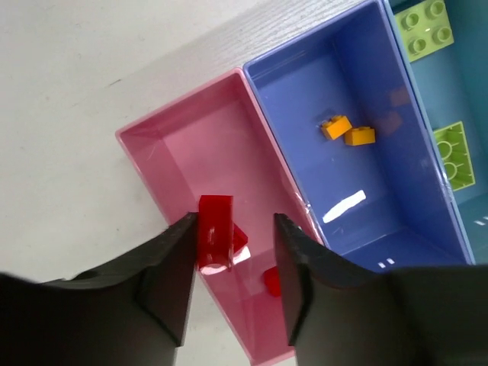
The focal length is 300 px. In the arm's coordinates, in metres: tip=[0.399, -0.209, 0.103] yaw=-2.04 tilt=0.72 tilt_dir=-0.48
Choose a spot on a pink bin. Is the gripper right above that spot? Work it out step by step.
Pink bin: at (207, 144)
Spot straight below the gripper: (234, 219)
Offset right in the image: about -0.022 m
Offset up in the image: about 0.035 m
Image right, in the arm's axes = (cos(yaw), sin(yaw)) = (cos(-2.04), sin(-2.04)) = (-0.452, -0.892)
Image up, in the arm's axes = (-sin(yaw), cos(yaw)) = (0.892, -0.452)
Move = offset right * image right + offset up * image up = -0.022 * (-0.452, -0.892) + 0.035 * (0.892, -0.452) = (0.041, 0.004) m
New position = tip + move = (0.399, -0.209) + (0.041, 0.004) = (0.440, -0.205) m
Distance to move = sqrt(0.041^2 + 0.004^2) = 0.041 m
Lined up (within 0.02 m)? 0.041 >= 0.02, so no
